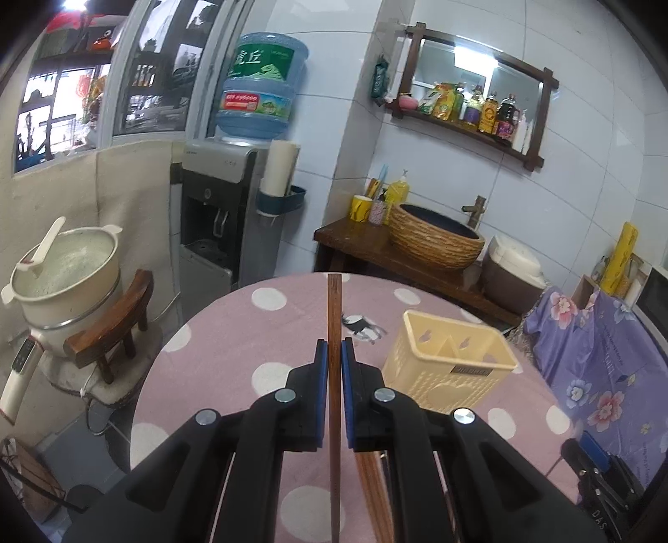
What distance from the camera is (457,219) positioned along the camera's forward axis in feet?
3.602

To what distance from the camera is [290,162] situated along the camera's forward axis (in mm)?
689

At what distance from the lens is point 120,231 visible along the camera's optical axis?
16.73 inches

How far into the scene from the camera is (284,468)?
0.227 metres

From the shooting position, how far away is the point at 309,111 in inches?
30.86

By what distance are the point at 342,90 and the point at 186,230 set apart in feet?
2.541

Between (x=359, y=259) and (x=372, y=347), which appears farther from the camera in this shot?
(x=359, y=259)

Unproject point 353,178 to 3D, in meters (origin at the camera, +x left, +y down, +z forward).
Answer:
(-0.081, -0.439, 1.041)

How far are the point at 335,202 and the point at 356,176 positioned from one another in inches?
7.87

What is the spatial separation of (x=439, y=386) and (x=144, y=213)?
3.175 ft

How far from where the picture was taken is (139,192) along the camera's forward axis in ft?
2.093

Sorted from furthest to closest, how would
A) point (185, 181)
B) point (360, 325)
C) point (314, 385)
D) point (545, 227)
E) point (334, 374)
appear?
point (545, 227)
point (185, 181)
point (360, 325)
point (334, 374)
point (314, 385)

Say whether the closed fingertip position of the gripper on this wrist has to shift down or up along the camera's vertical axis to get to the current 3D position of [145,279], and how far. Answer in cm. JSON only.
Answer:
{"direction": "up", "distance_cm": 3.8}

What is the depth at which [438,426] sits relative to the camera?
0.065m

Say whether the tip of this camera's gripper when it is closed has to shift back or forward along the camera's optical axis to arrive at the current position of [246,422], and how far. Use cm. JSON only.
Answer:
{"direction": "back", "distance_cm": 6.8}

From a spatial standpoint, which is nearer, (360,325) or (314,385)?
(314,385)

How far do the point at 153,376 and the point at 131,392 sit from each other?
0.590 ft

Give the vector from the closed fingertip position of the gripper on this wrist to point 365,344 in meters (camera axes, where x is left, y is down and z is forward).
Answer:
(-0.056, 0.079, 0.318)

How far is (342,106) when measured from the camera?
2.420 feet

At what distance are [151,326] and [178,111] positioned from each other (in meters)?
0.792

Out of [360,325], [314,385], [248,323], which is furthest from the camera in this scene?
[360,325]

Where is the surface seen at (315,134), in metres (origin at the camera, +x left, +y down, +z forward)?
(0.069, -0.527, 0.815)

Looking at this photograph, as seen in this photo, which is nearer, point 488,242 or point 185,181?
point 185,181

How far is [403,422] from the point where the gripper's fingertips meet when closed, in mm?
71

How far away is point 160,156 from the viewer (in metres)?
0.659

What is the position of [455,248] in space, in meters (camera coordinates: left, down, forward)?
(-0.393, -0.105, 0.766)

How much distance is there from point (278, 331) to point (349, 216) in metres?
0.824
